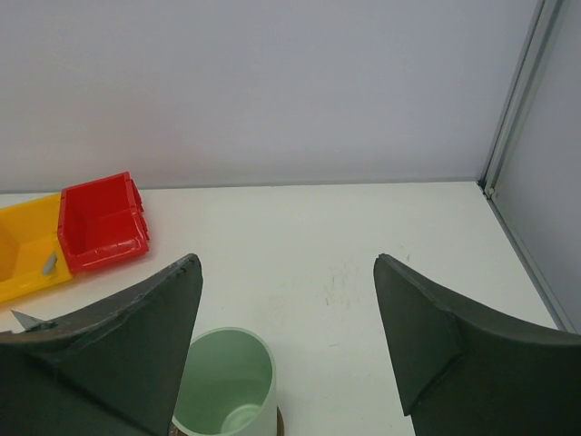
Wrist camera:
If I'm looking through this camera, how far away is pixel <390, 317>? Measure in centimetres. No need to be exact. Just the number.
13

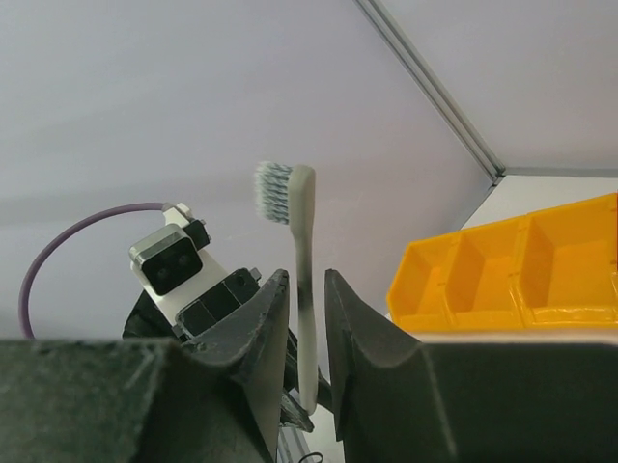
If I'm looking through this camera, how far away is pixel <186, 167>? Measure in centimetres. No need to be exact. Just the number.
70

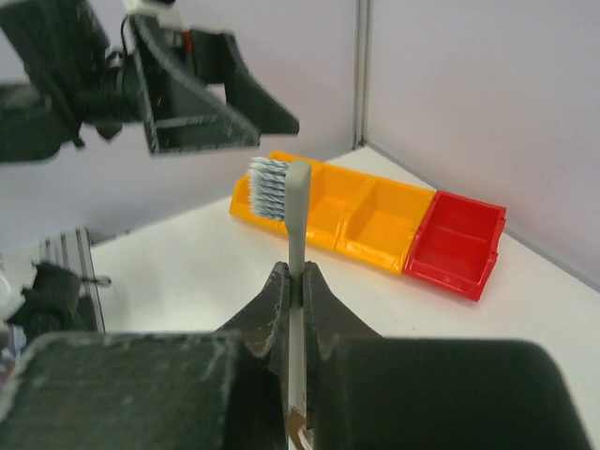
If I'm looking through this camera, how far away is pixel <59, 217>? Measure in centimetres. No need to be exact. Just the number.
74

